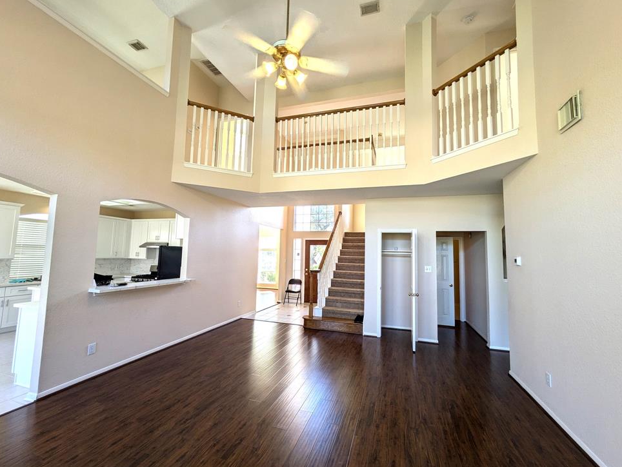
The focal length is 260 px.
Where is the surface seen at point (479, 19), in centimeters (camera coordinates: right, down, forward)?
(273, -347, 419)

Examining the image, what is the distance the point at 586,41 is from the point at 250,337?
17.8 feet

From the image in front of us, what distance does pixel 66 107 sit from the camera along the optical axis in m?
2.82

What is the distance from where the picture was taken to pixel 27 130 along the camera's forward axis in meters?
2.52

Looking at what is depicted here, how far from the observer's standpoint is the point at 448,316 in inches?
223

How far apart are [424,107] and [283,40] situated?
2329mm

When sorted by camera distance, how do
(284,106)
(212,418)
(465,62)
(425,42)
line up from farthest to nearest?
(284,106)
(465,62)
(425,42)
(212,418)

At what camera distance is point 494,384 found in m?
3.10

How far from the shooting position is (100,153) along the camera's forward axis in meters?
3.16

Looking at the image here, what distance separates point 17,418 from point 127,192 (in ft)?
8.00

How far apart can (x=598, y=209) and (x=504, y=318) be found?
3.06 m

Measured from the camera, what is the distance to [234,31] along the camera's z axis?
2.84m

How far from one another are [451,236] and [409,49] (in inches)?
149

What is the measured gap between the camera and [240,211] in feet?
19.7

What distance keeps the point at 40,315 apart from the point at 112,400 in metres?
1.12

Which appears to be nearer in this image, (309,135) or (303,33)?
(303,33)

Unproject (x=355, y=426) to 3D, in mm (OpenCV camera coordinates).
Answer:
(398, 1704, 2316)

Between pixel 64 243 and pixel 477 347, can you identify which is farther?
pixel 477 347

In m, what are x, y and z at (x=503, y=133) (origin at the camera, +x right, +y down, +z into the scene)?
(2.16, -1.13, 2.90)

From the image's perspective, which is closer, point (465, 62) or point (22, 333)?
point (22, 333)

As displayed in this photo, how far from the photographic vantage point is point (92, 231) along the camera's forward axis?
10.2 feet

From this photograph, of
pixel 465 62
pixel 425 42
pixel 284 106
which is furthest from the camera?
pixel 284 106

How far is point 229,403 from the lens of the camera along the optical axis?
2652mm
